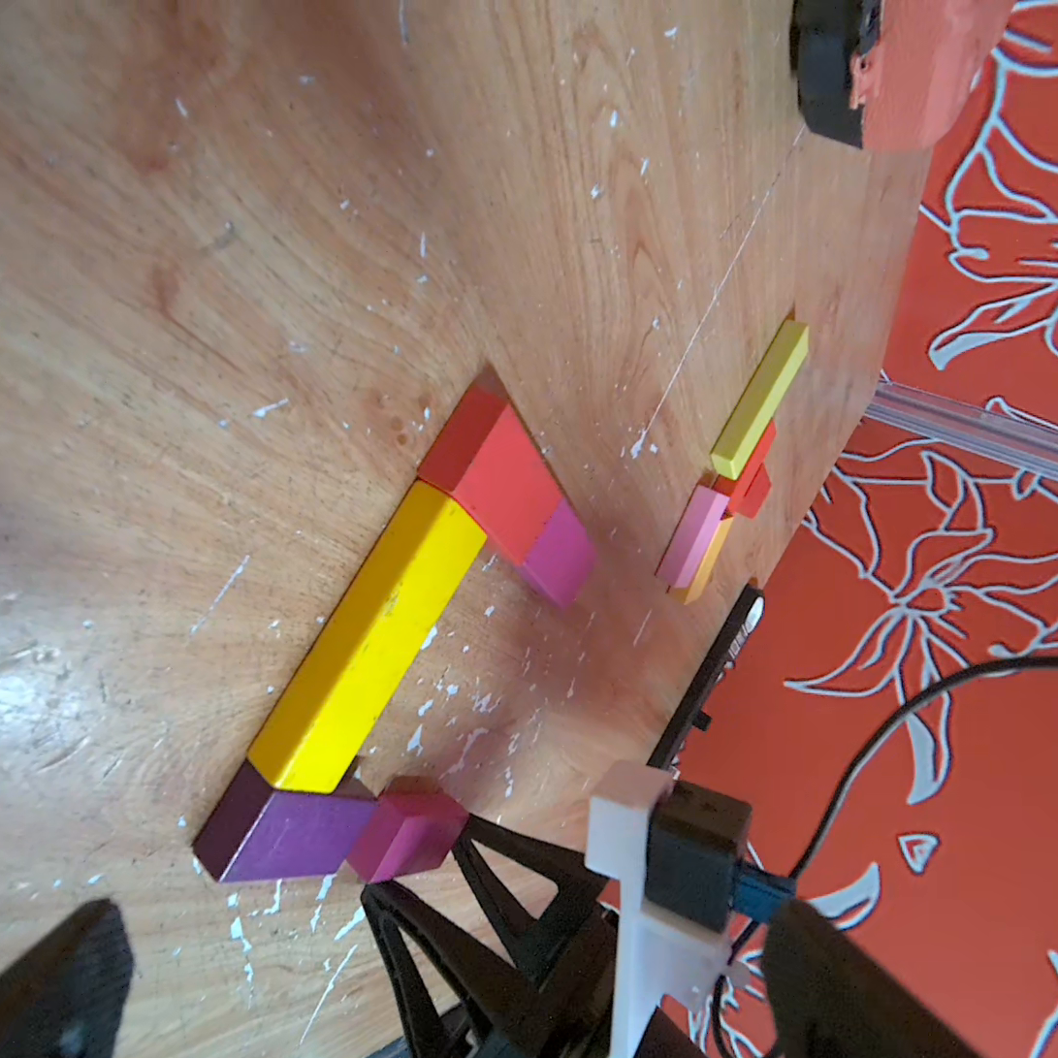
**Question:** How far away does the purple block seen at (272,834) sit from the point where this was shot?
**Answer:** 18.5 cm

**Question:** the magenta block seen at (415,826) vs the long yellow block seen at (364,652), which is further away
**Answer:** The magenta block

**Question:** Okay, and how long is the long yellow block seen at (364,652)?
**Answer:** 8.9 cm

